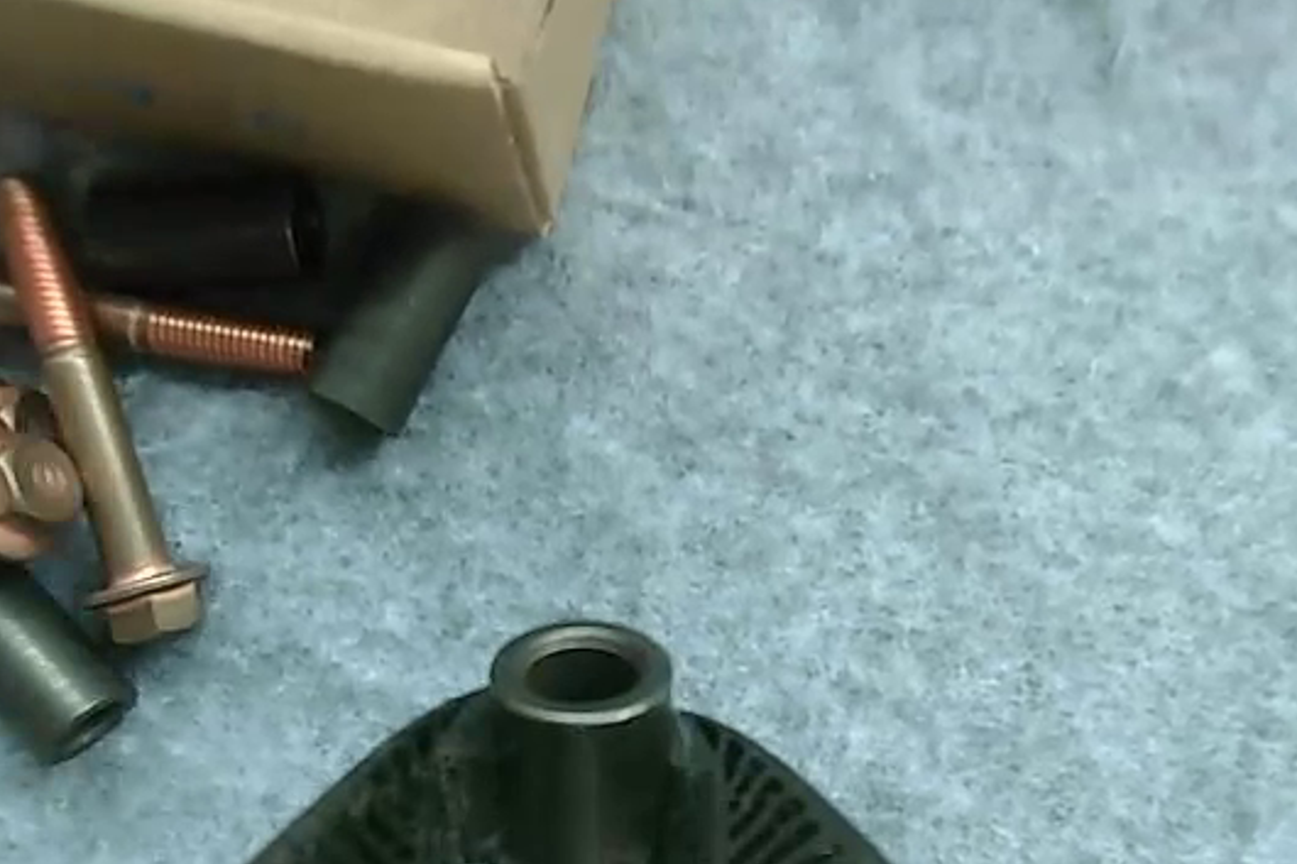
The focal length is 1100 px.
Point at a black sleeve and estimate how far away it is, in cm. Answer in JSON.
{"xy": [581, 777], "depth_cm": 11.1}
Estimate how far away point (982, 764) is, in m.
0.18
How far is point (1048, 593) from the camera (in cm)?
18.3
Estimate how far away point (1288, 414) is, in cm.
18.5
